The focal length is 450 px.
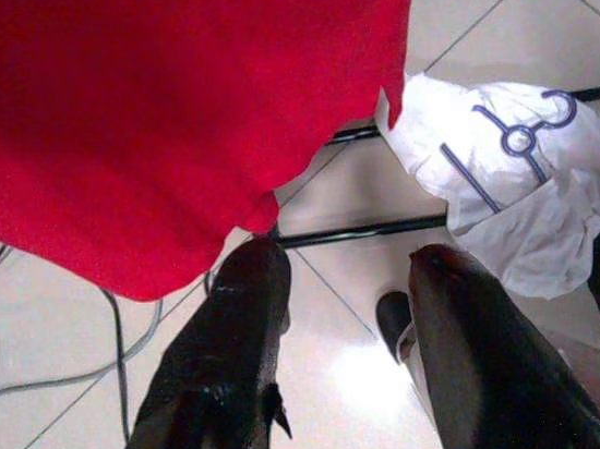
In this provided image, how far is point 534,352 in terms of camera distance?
0.205ft

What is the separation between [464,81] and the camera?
65.3 centimetres

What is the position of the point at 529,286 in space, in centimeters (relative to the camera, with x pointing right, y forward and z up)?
(31.0, 58.9, -8.3)

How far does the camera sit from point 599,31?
63.8 cm

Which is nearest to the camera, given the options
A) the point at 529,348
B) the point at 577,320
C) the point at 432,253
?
the point at 529,348

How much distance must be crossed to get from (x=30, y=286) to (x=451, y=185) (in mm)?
674

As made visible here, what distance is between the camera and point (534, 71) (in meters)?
0.64

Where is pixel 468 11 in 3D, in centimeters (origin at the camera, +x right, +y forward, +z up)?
(25.5, 66.6, 32.3)

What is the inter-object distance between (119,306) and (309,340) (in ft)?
0.97

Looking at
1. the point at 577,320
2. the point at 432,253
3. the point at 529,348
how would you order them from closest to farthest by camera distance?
the point at 529,348 < the point at 432,253 < the point at 577,320

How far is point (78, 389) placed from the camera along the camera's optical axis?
2.273 feet

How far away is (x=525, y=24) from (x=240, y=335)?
750mm

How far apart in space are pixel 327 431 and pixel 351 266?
0.24 meters

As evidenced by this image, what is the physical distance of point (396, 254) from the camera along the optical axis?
634 millimetres

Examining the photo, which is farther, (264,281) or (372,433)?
(372,433)

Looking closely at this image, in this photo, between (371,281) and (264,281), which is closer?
(264,281)

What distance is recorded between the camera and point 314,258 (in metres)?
0.65

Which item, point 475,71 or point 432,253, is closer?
point 432,253

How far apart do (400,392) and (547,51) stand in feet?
1.78

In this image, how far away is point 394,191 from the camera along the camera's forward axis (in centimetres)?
64.0

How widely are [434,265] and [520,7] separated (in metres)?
0.73

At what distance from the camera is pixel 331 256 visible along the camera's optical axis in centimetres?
64.9

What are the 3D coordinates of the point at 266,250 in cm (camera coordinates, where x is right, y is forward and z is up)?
(-0.7, 9.2, -0.5)
